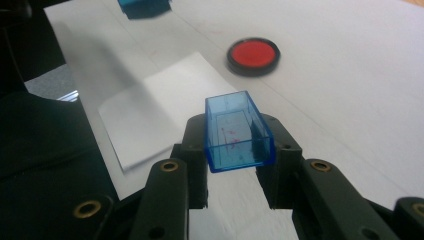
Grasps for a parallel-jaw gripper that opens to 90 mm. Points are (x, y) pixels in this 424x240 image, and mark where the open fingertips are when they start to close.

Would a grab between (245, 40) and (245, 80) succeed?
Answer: Yes

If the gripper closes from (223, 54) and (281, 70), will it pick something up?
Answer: Yes

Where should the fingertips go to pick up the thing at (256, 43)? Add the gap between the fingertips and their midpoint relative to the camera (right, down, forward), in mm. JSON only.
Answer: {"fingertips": [[219, 57], [287, 60]], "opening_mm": 90, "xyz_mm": [56, -82, 290]}

